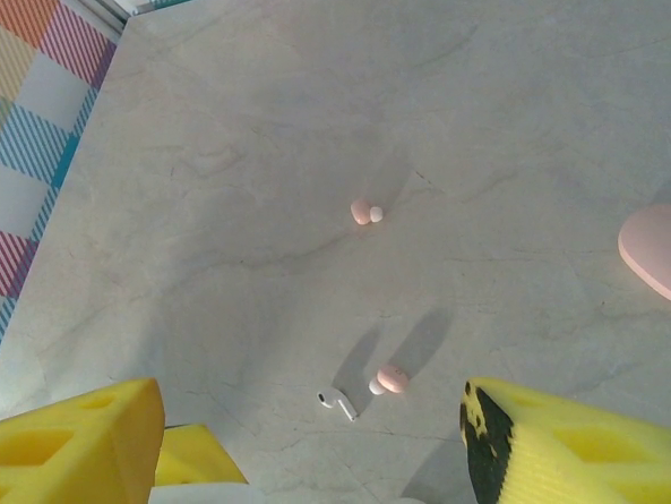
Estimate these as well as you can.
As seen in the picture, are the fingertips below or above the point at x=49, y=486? above
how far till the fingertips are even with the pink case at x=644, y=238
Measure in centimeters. 15.3cm
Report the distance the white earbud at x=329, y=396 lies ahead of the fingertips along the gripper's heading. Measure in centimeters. 17.1cm
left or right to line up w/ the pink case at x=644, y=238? right
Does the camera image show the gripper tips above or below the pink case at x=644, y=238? below
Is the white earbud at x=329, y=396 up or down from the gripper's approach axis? down
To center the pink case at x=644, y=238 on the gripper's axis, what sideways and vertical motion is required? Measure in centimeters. 18.8cm right; 3.9cm down
